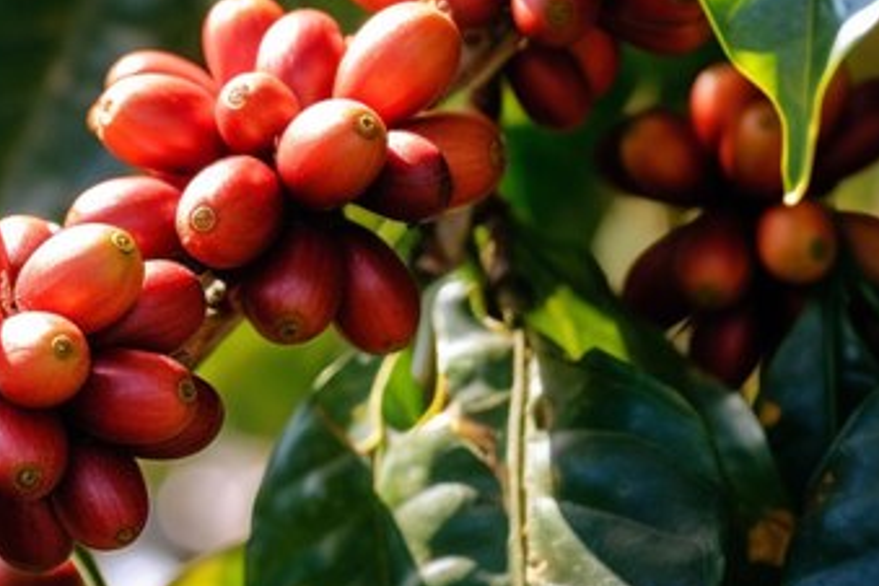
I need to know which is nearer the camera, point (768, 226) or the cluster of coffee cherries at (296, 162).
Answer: the cluster of coffee cherries at (296, 162)
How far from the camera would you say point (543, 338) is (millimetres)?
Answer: about 323 millimetres
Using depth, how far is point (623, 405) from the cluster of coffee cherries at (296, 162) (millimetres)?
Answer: about 55 millimetres
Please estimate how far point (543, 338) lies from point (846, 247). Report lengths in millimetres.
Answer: about 42 millimetres
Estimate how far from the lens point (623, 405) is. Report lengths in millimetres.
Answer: about 307 millimetres
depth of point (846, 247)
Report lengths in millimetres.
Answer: about 332 millimetres
